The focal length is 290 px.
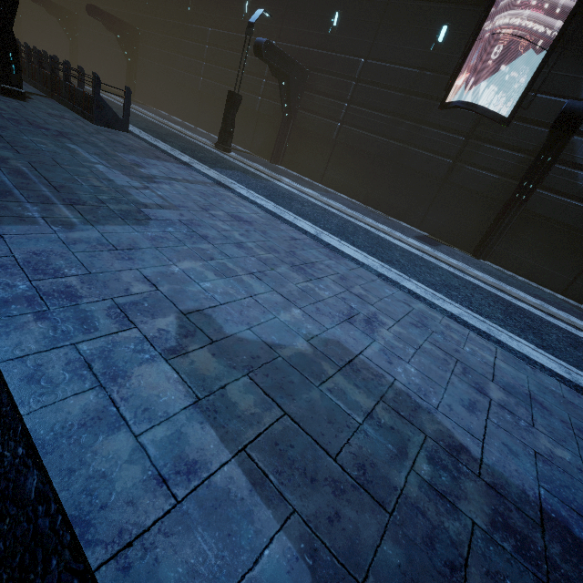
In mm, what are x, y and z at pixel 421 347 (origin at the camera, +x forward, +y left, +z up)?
(3578, -1593, -688)

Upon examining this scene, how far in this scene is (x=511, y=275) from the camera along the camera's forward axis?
11.3 metres

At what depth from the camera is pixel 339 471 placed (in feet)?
5.90

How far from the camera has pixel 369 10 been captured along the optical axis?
1352 centimetres

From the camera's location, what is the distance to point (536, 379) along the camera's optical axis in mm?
3912

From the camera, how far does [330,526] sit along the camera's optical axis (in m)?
1.51

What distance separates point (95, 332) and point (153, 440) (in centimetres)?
97

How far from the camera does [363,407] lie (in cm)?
234

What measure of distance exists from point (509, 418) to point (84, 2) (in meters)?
45.2

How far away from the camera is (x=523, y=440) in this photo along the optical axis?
8.80ft

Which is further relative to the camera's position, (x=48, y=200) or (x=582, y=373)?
(x=582, y=373)

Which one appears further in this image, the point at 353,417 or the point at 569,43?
the point at 569,43

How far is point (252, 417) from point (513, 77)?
1537 cm

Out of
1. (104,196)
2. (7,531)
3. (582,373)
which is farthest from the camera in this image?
(582,373)

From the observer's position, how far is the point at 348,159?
1535cm

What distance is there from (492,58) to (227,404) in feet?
51.8

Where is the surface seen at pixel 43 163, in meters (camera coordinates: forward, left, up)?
(4.59, 3.91, 2.01)

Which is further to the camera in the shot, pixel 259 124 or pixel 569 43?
pixel 259 124

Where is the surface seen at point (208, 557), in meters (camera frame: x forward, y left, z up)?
(1.25, 0.36, -1.14)

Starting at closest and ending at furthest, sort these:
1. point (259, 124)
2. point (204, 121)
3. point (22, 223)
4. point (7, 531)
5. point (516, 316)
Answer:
point (7, 531) < point (22, 223) < point (516, 316) < point (259, 124) < point (204, 121)

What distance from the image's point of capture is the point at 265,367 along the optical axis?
92.8 inches

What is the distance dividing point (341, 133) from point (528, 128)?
787 centimetres

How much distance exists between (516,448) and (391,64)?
16466 millimetres
